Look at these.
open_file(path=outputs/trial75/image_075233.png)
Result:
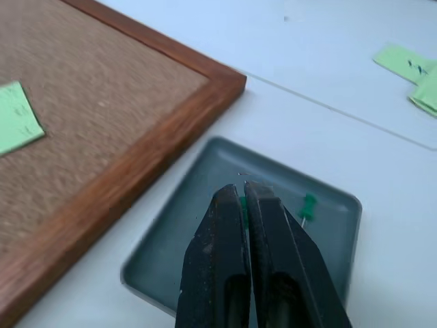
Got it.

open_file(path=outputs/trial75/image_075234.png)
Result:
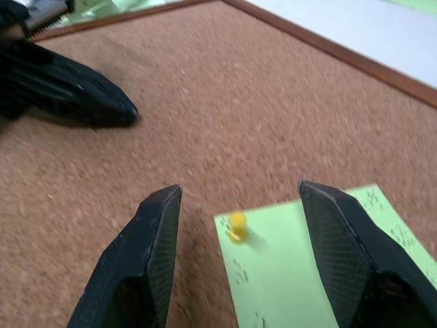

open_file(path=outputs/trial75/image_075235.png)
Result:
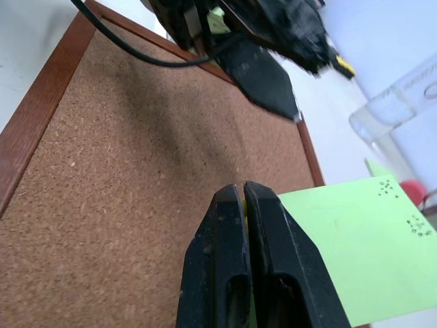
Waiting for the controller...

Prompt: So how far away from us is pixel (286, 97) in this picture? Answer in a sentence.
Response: The range from the camera to pixel (286, 97) is 169 mm.

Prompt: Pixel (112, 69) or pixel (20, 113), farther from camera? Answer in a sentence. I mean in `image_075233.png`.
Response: As for pixel (112, 69) and pixel (20, 113), the farther away is pixel (112, 69).

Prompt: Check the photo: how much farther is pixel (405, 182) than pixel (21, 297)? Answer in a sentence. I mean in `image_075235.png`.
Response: Depth-wise, pixel (405, 182) exceeds pixel (21, 297) by 352 mm.

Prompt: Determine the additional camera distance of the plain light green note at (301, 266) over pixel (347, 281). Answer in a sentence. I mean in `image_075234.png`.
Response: Taking pixel (347, 281) as the reference, the plain light green note at (301, 266) is farther away by 27 mm.

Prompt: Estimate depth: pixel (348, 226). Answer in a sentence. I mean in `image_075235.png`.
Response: The estimated depth of pixel (348, 226) from the camera is 112 mm.

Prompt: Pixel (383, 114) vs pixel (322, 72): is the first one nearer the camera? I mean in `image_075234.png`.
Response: yes

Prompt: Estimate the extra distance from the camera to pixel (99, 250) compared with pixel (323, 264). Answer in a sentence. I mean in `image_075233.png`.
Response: The offset in depth of pixel (99, 250) relative to pixel (323, 264) is 55 mm.

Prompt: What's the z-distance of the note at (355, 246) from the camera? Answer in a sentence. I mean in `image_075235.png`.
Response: The camera is separated from the note at (355, 246) by 106 mm.

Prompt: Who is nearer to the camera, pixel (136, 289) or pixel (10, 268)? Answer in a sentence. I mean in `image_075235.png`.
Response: Between pixel (136, 289) and pixel (10, 268), the one more in the foreground is pixel (10, 268).

